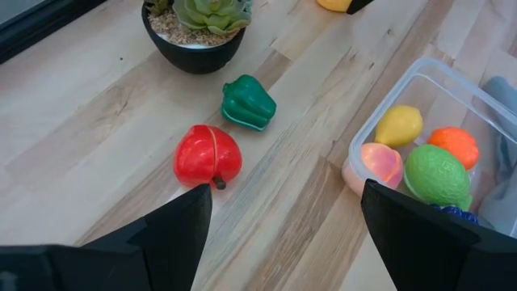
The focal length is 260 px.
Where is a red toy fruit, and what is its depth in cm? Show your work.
Pixel: (207, 161)
Edge pixels: (174, 154), (241, 159)
Apparent size = sqrt((241 - 174)^2 + (159 - 154)^2) = 67 px
Real size: about 5.6 cm
Depth = focal length * real size / apparent size = 260 * 5.6 / 67 = 21.7 cm
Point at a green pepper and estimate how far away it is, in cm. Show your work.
Pixel: (248, 107)
Edge pixels: (223, 92), (275, 110)
Apparent size = sqrt((275 - 223)^2 + (110 - 92)^2) = 55 px
Real size: about 5.5 cm
Depth = focal length * real size / apparent size = 260 * 5.5 / 55 = 26.0 cm
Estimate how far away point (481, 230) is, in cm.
6.4
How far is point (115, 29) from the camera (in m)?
0.303
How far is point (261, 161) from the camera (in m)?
0.273
